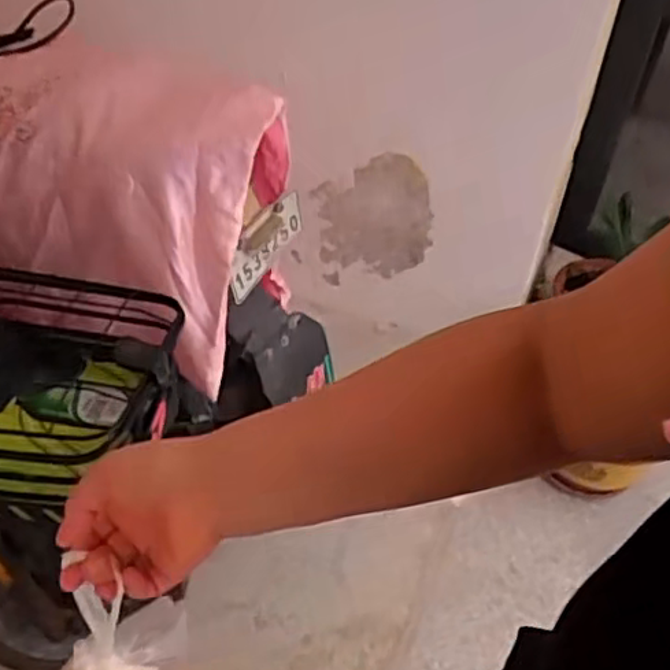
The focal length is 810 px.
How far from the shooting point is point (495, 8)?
1.244 metres

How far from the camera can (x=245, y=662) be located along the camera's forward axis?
1340 mm

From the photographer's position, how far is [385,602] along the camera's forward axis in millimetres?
1479

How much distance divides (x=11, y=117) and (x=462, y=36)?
68.3cm

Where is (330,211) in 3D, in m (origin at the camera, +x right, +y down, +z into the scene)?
(-0.013, -0.277, 1.813)

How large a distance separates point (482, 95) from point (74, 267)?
2.463 feet

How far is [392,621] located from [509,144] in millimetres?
909

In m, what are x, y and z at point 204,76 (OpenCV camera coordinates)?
(-0.187, -0.368, 1.134)

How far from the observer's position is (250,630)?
4.636 ft

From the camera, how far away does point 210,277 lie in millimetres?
1166

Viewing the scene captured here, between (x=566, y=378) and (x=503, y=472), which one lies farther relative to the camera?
(x=503, y=472)

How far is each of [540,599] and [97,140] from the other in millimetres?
1099

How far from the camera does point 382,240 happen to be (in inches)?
71.95

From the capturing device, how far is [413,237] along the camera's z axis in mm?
1792

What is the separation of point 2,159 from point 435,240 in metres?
0.943

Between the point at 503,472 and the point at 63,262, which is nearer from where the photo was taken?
the point at 503,472

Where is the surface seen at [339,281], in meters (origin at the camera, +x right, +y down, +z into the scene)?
(0.006, -0.129, 1.945)

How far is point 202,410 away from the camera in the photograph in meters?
1.419

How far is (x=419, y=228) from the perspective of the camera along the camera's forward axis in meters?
1.754

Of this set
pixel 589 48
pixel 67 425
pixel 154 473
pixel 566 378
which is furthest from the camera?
pixel 589 48

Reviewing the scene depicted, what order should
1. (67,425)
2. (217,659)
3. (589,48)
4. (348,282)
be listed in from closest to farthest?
(67,425)
(217,659)
(589,48)
(348,282)

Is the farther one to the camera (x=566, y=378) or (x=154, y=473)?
(x=154, y=473)

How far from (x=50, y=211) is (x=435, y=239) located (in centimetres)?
88.8
